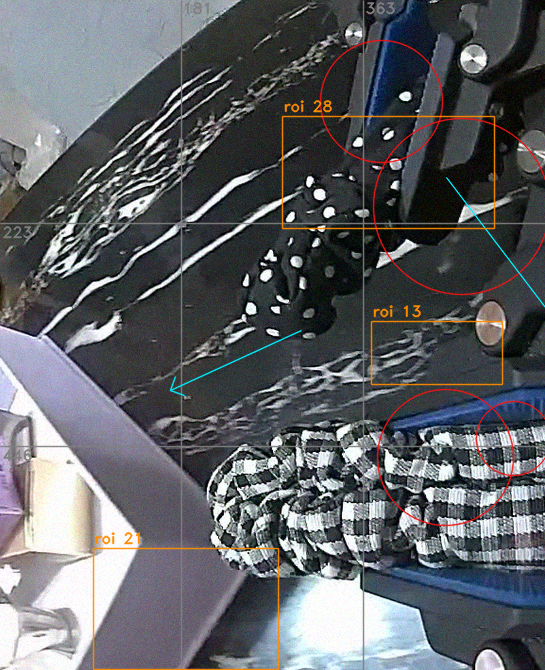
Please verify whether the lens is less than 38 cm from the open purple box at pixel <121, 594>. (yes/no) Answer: yes
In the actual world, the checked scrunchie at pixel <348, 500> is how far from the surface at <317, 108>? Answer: Around 22.5 cm, point to point.
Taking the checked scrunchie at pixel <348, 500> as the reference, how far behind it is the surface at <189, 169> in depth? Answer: Something like 21.7 cm.
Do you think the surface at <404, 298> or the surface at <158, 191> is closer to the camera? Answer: the surface at <404, 298>
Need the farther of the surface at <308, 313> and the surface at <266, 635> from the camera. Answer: The surface at <266, 635> is the more distant one.
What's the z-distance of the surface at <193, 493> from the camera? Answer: The depth is 22.4 cm.
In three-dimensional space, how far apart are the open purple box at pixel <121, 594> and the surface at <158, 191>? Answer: I'd say 23.7 cm.
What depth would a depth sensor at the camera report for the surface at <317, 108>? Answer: Maybe 27.5 cm.
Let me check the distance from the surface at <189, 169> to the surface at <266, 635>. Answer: Looks like 24.6 cm.
